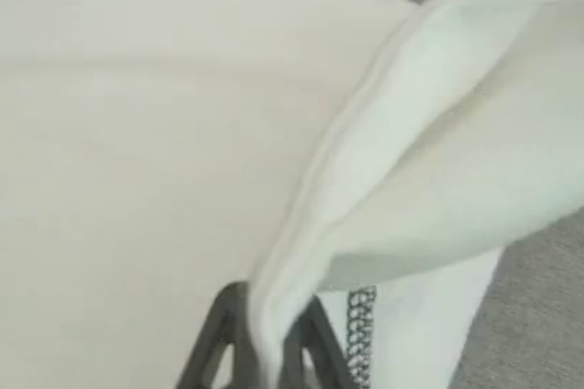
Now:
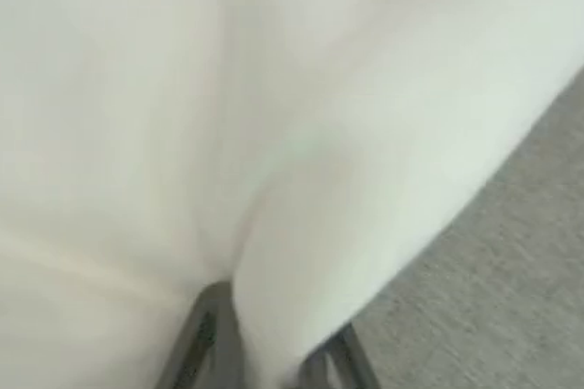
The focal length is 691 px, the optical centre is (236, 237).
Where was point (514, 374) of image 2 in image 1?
[483, 361]
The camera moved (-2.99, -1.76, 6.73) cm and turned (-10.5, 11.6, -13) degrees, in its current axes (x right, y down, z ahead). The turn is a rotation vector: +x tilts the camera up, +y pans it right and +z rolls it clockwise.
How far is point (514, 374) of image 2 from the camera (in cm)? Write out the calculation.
Match in image 1: (483, 361)
Lens distortion: small
Corrected for the turn = (483, 361) rotated by (10.5, -11.6, 13) degrees = (314, 265)
Parallax in x = 314 - 514 = -200 px
Pixels from centre = 314 - 236 = 78 px
Depth = (focal length * move right - pixels from centre * move ahead) / parallax = (691 * (-2.99) - 78 * 6.73) / (-200) = (-2066.09 - 524.94) / (-200) = -2591.03 / (-200) = 13.0 cm
